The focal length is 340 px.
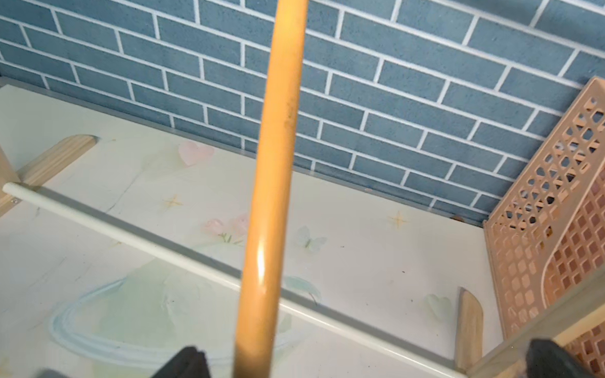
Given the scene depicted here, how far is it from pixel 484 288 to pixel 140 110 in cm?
61.9

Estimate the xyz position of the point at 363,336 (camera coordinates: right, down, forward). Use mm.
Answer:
(78, 166, 428)

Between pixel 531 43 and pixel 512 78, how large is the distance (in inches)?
1.78

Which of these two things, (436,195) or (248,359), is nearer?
(248,359)

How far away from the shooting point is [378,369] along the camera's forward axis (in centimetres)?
41.2

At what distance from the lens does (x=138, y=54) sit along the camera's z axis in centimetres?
55.3

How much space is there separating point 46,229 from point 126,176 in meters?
0.107

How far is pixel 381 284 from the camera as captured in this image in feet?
1.574

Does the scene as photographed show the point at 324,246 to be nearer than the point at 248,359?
No

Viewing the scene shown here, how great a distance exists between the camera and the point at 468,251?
0.529 metres

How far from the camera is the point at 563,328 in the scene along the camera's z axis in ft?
0.810

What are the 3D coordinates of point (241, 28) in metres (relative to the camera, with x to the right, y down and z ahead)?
(-0.079, -0.204, 0.475)

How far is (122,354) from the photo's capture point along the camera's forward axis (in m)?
0.401

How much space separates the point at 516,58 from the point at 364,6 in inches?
7.74

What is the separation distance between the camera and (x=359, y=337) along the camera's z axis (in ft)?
1.406

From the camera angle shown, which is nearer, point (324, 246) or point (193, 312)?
point (193, 312)

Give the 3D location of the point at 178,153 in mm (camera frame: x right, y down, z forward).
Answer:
(-190, -56, 587)

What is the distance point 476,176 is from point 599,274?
0.314m

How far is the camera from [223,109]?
58.1 cm

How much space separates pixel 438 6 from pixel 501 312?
393 millimetres

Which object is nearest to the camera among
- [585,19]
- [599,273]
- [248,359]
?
[248,359]

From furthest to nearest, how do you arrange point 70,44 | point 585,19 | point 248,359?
point 70,44, point 585,19, point 248,359

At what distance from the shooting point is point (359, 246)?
51.5cm
